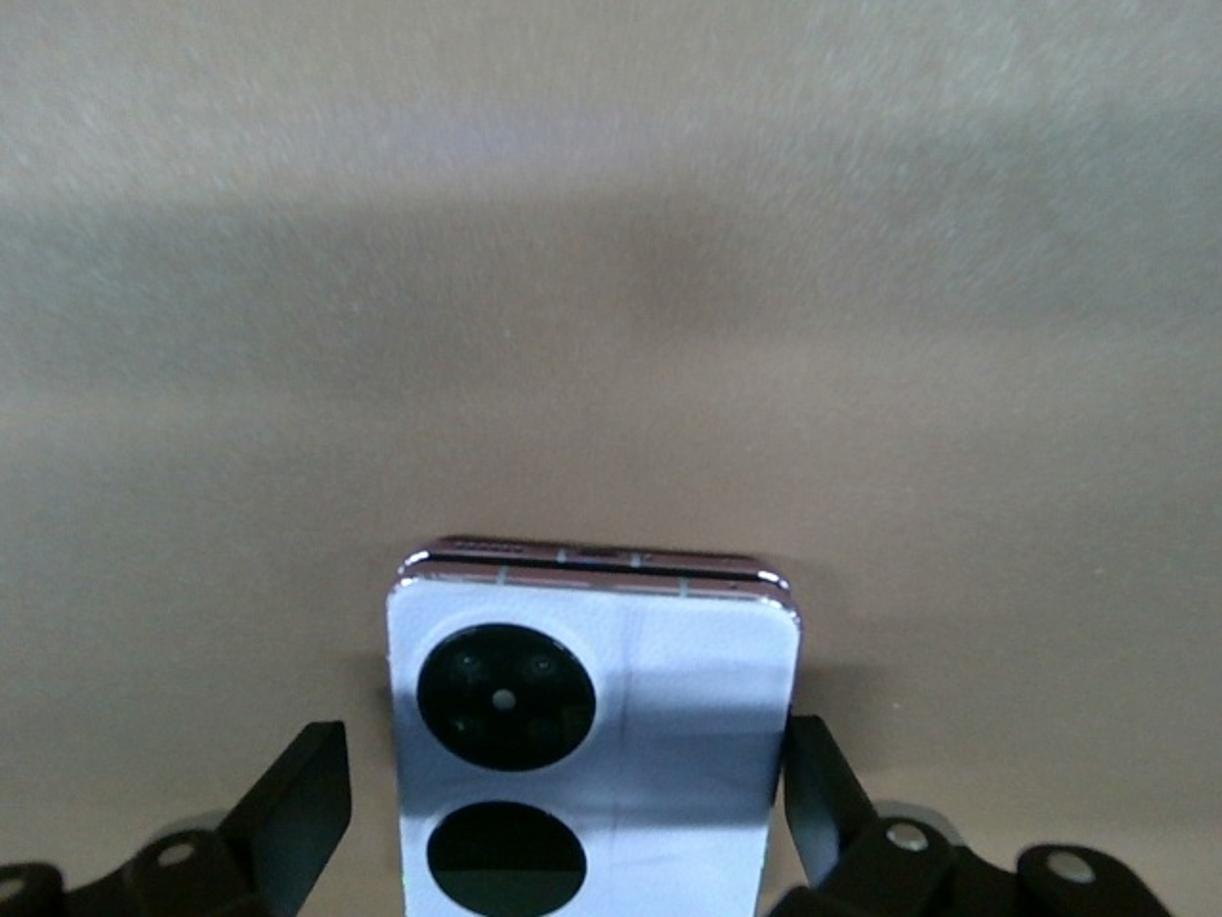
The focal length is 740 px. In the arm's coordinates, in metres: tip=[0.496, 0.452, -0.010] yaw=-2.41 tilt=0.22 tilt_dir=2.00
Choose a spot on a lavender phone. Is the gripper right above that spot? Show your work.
Lavender phone: pixel (594, 747)
Going straight down, the gripper lands at: (567, 730)
Gap right in the picture ≈ 0.009 m
Gap up in the picture ≈ 0.017 m (measured in the arm's xy plane; from this camera angle, the point appears below the landing spot)
Picture right, in the arm's axes = (cos(yaw), sin(yaw)) = (cos(-2.41), sin(-2.41)) = (-0.744, -0.668)
Picture up, in the arm's axes = (-sin(yaw), cos(yaw)) = (0.668, -0.744)
Move = gap right · picture right + gap up · picture up = 0.009 · (-0.744, -0.668) + 0.017 · (0.668, -0.744) = (0.005, -0.019) m
Goal = tip + move = (0.496, 0.452) + (0.005, -0.019) = (0.501, 0.433) m
Length of the move = √(0.005² + (-0.019)²) = 0.01965 m
Lined up (within 0.02 m)? 0.01965 < 0.02, so yes
